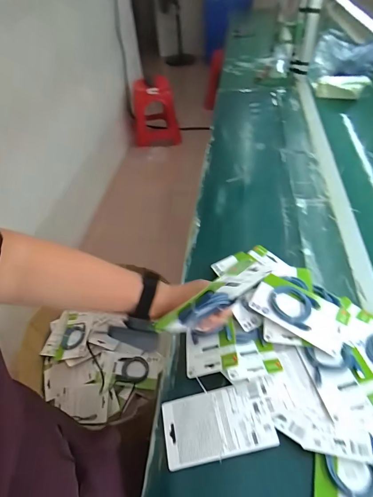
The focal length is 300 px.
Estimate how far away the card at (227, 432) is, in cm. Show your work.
Endpoints: (164, 438), (270, 412)
Real span ≈ 18.5 cm
Span in the image = √((270 − 164)² + (438 − 412)²) = 109 px
Distance from the camera = focal length × real span ÷ span in the image = 300 × 18.5 ÷ 109 = 50.9 cm
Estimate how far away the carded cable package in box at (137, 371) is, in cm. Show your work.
Endpoints: (112, 371), (161, 371)
Real span ≈ 14.9 cm
Span in the image = 161 − 112 = 49 px
Distance from the camera = focal length × real span ÷ span in the image = 300 × 14.9 ÷ 49 = 91.2 cm
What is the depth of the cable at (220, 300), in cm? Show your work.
Endpoints: (170, 332), (264, 264)
Real span ≈ 16.7 cm
Span in the image = √((264 − 170)² + (332 − 264)²) = 116 px
Distance from the camera = focal length × real span ÷ span in the image = 300 × 16.7 ÷ 116 = 43.2 cm
